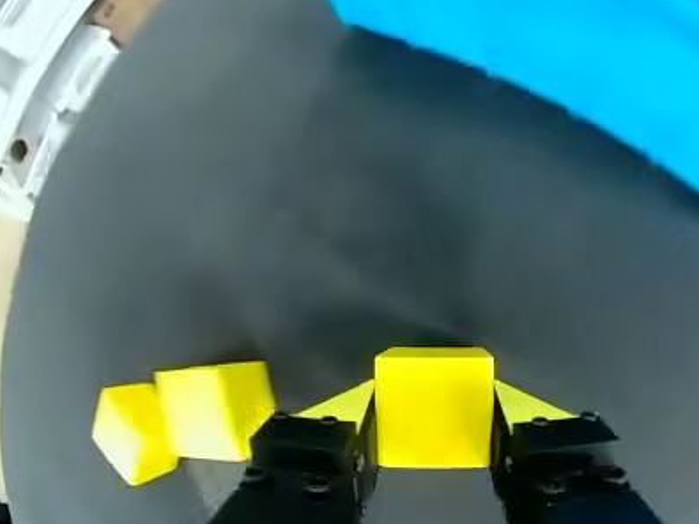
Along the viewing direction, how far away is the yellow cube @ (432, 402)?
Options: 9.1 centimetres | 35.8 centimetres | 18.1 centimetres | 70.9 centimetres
9.1 centimetres

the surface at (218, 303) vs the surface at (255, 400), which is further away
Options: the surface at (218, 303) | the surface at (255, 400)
the surface at (218, 303)

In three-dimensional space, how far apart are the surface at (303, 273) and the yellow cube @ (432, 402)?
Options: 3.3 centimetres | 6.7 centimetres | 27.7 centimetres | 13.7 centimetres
6.7 centimetres

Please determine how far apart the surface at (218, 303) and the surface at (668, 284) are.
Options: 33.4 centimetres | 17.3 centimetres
17.3 centimetres

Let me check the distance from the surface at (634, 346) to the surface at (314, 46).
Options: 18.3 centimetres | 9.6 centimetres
18.3 centimetres

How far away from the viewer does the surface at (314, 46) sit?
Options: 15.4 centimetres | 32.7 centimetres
15.4 centimetres

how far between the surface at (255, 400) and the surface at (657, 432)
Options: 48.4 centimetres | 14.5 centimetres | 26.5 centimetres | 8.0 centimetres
14.5 centimetres

